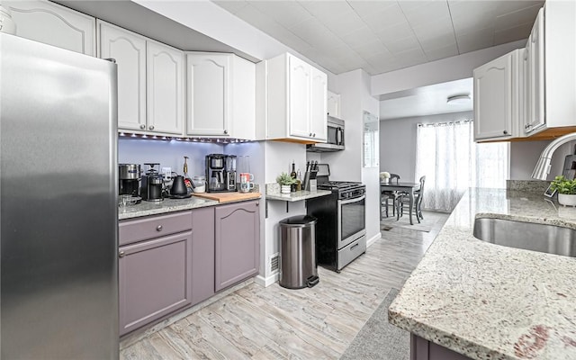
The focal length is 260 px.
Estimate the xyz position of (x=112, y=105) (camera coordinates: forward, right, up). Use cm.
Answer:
(123, -84, 36)

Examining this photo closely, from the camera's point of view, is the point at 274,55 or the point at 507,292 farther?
the point at 274,55

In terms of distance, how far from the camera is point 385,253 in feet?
11.5

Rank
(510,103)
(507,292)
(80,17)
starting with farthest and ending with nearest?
(510,103) → (80,17) → (507,292)

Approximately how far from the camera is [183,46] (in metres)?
2.22

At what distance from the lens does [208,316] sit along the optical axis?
2.05 m

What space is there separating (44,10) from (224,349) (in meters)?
2.41

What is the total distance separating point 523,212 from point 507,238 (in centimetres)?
19

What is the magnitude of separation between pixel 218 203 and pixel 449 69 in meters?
3.26

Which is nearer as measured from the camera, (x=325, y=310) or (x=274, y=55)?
(x=325, y=310)

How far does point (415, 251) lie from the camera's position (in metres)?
3.57

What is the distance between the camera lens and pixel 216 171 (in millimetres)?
2594

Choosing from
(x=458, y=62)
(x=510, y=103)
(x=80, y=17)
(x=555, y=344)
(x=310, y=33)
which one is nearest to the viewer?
(x=555, y=344)

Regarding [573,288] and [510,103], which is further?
[510,103]

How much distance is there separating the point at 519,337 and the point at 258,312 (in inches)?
77.3

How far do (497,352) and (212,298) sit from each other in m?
2.24

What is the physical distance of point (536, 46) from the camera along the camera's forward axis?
5.60 feet

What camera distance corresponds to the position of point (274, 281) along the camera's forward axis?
2648 mm

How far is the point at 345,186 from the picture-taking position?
3.08m

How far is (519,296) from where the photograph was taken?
577mm

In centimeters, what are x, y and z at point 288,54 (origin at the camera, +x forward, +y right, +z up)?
(242, 0, 119)

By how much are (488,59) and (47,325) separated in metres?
4.34

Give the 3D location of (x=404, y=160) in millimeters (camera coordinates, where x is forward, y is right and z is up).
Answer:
(6855, 3125, 519)
